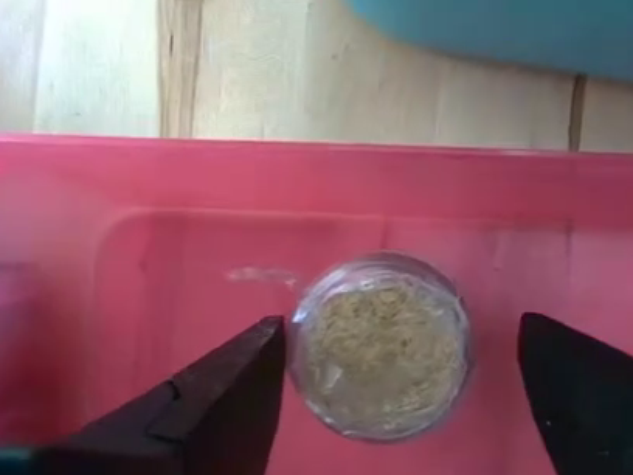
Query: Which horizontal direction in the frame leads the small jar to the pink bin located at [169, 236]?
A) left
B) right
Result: A) left
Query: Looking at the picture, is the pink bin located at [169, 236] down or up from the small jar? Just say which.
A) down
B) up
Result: B) up
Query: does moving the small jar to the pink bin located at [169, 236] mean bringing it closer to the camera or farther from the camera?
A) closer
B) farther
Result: B) farther
